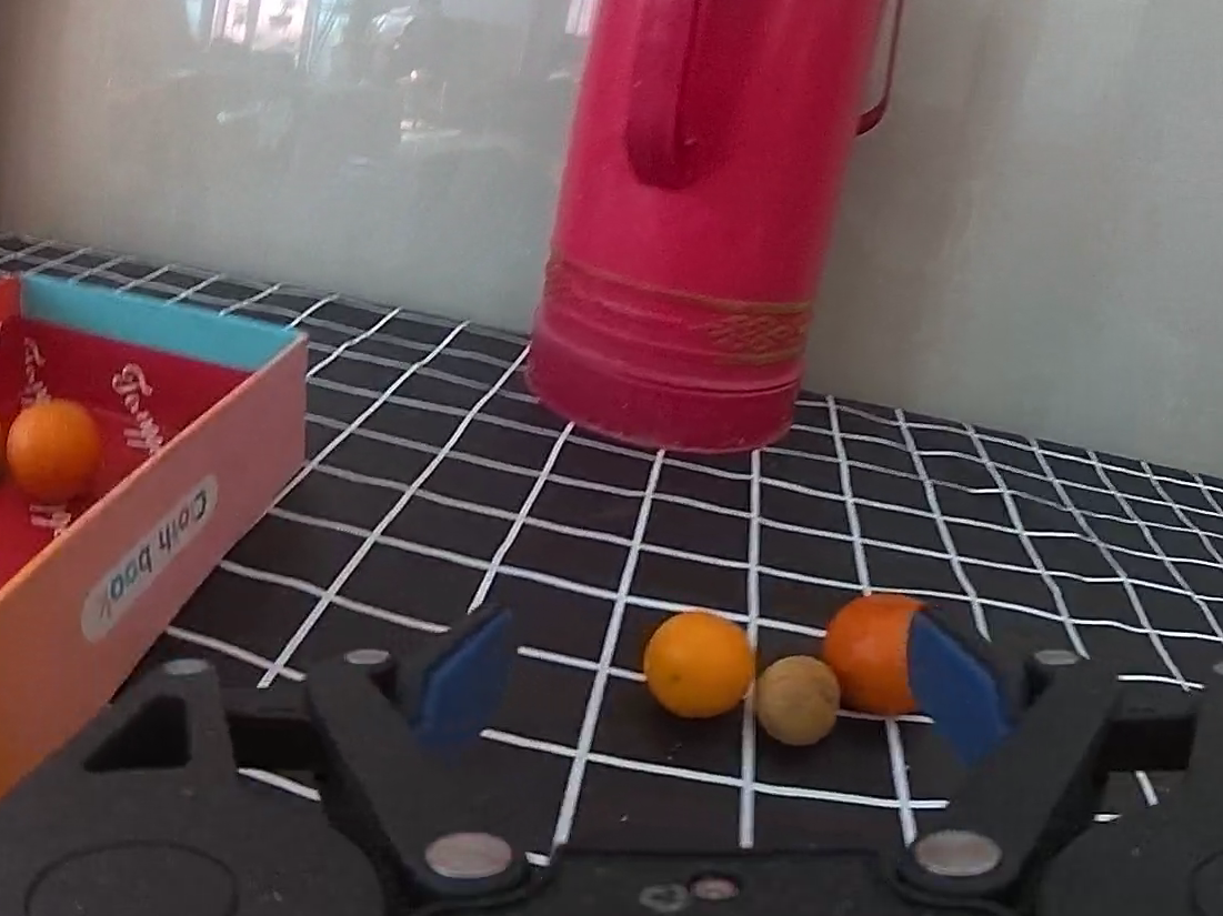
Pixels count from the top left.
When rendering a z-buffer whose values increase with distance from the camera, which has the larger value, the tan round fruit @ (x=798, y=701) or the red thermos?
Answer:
the red thermos
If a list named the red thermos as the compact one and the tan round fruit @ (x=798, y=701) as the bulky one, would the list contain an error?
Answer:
yes
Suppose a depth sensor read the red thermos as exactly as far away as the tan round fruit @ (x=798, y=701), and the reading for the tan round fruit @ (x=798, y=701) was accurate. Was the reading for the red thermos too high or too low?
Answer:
too low
